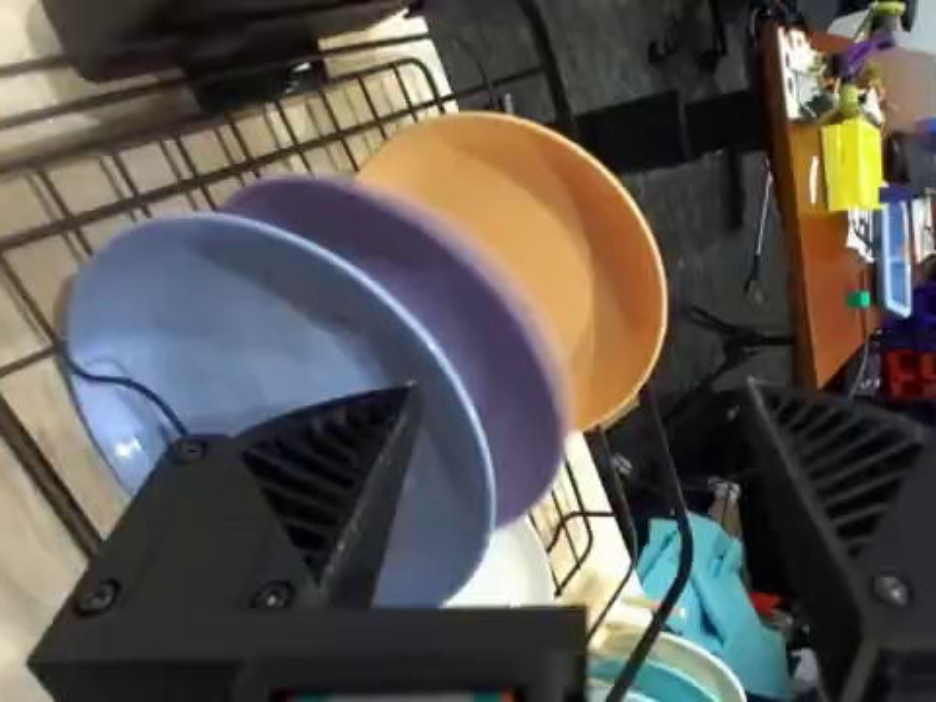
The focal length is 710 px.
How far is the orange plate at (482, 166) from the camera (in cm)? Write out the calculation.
Real span ≈ 15.5 cm
Opposite edges: (437, 120), (652, 367)
Apparent span = sqrt((652 - 437)^2 + (367 - 120)^2) = 327 px
Distance = focal length * real span / apparent span = 710 * 15.5 / 327 = 33.7 cm
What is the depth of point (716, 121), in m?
1.523
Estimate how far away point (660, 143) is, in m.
1.583
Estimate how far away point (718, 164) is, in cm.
316.2
